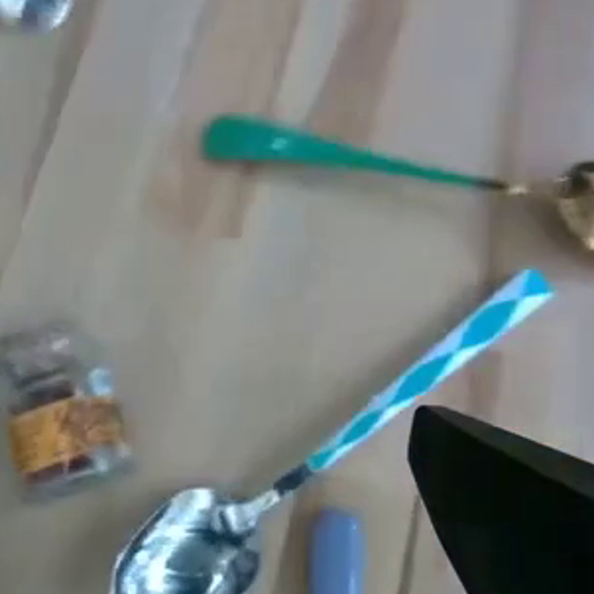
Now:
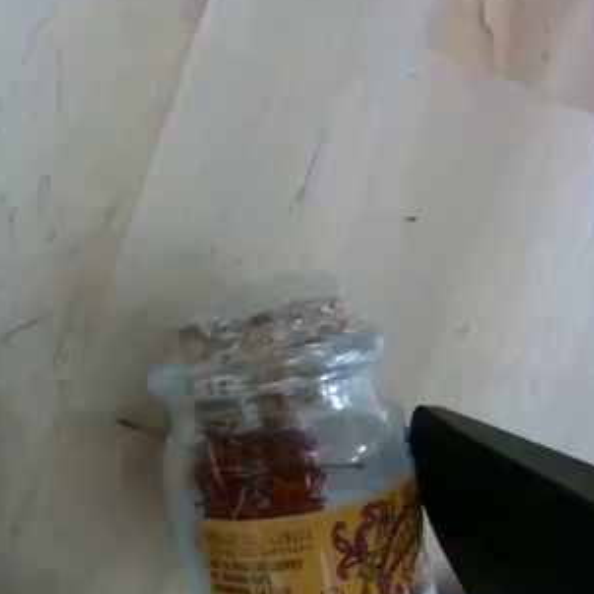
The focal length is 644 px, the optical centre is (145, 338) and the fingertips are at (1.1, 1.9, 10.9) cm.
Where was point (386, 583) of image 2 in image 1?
[86, 438]
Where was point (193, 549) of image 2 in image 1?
[8, 438]
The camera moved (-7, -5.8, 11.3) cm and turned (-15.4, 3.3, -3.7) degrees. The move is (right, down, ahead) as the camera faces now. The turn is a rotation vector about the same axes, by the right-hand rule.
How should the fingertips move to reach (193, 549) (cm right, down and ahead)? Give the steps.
In image 1: (8, 438)
Lens distortion: small
With the camera's turn undone = (8, 438) rotated by (15.4, -3.3, 3.7) degrees = (-32, 254)
Disparity in y = 254 - 549 = -295 px
Pixels from centre = 254 - 338 = -84 px
Depth = (focal length * move down - pixels from centre * move ahead) / disparity = (644 * (-5.8) - (-84) * 11.3) / (-295) = (-3735.2 - (-949.2)) / (-295) = -2786 / (-295) = 9.4 cm
Right of the camera = (x - centre x) * depth / focal length = (193 - 145) * 9.4 / 644 = 0.7 cm
Down from the camera = (y - centre y) * depth / focal length = (549 - 338) * 9.4 / 644 = 3.1 cm
Offset = (right, down, depth) - fingertips = (0.7, 3.1, 9.4) - (1.1, 1.9, 10.9) = (-0.4, 1.2, -1.5) cm
Would closing now pinch that exact spot? yes
